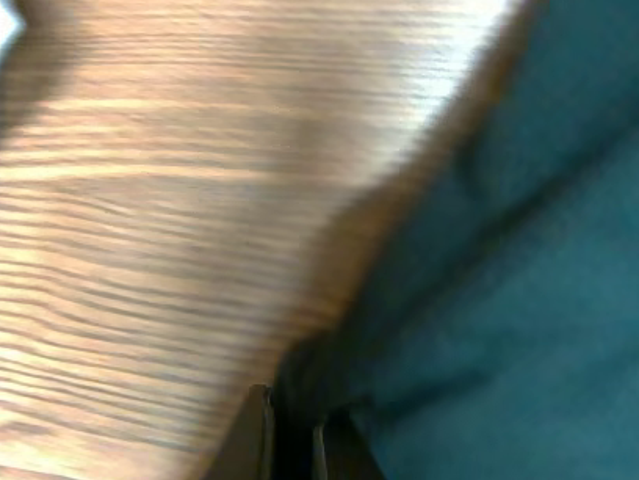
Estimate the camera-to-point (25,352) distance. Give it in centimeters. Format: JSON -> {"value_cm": 16.5}
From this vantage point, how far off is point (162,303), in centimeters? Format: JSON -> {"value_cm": 15.7}
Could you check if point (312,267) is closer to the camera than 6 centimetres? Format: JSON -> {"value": false}
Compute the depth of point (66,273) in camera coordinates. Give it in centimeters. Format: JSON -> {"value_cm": 16.0}
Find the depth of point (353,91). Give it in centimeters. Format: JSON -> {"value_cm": 14.2}
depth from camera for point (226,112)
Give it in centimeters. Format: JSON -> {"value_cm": 14.8}
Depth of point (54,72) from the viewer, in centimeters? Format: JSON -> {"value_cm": 15.4}
